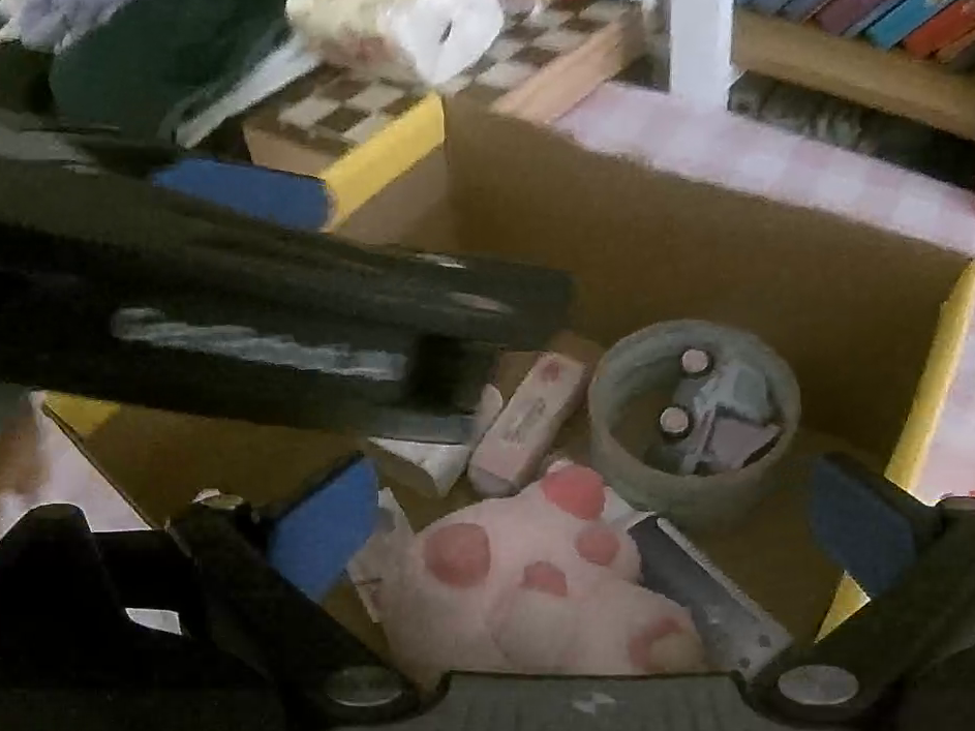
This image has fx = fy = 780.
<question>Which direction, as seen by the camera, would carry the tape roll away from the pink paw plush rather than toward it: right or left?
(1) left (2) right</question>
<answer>(2)</answer>
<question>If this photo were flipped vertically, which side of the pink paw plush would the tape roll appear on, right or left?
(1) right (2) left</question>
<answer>(1)</answer>
